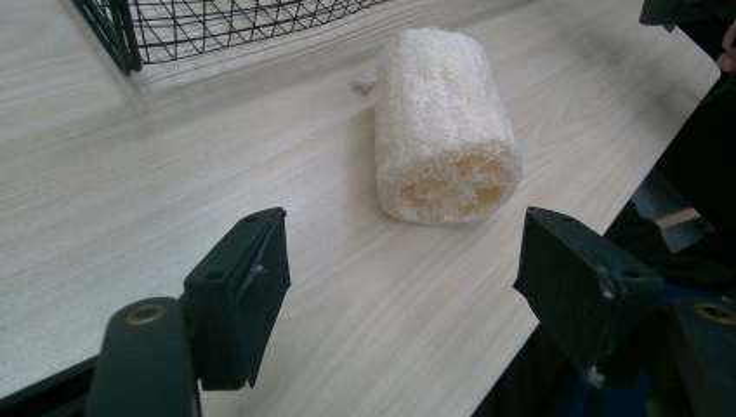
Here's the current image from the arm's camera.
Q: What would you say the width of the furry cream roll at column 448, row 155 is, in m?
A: Approx. 0.058 m
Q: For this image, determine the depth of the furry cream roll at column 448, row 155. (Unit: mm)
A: Approx. 143 mm
